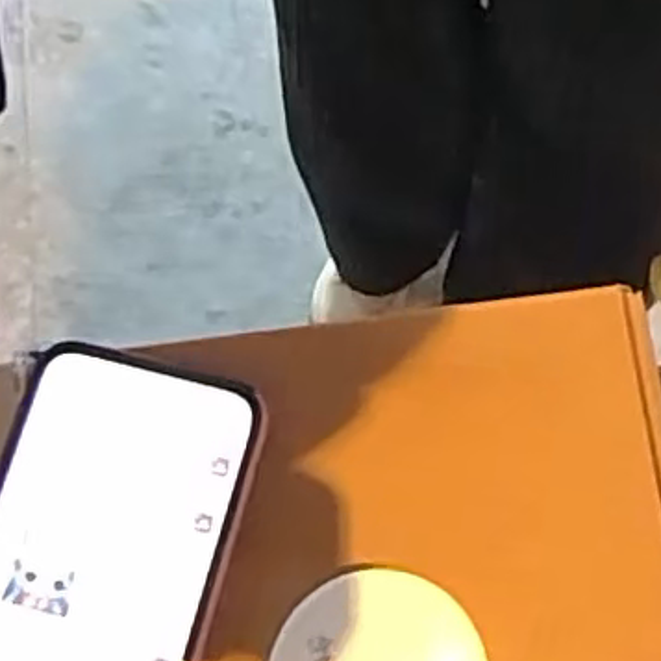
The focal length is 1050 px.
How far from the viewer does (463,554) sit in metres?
0.336

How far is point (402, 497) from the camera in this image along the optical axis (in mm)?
339

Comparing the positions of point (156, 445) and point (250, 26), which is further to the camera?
point (250, 26)

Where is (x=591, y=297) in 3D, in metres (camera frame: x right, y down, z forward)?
(0.088, -0.011, 0.350)

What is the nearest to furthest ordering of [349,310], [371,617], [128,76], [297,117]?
[371,617], [297,117], [349,310], [128,76]

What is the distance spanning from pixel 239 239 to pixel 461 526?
990 millimetres

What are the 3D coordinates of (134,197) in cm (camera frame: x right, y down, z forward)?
(-24.6, -16.7, 134.4)

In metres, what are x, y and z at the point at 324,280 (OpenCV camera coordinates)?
(-0.006, -0.058, 1.222)

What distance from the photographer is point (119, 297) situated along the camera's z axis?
1.304 metres

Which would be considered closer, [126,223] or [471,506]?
[471,506]

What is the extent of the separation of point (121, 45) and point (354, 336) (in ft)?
4.077

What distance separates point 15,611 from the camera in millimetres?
324

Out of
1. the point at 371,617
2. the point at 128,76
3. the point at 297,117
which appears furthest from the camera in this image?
the point at 128,76

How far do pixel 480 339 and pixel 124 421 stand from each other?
0.119 m

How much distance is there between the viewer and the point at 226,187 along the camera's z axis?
1.321 metres

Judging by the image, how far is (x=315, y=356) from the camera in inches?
13.69

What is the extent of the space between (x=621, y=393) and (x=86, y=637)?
0.185 metres

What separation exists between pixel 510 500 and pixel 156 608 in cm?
11.6

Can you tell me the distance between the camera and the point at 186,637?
1.046ft

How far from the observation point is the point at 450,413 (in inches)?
13.55

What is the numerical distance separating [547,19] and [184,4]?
0.979 meters

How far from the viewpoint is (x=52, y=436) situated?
0.340 meters

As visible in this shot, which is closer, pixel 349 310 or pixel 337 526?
pixel 337 526
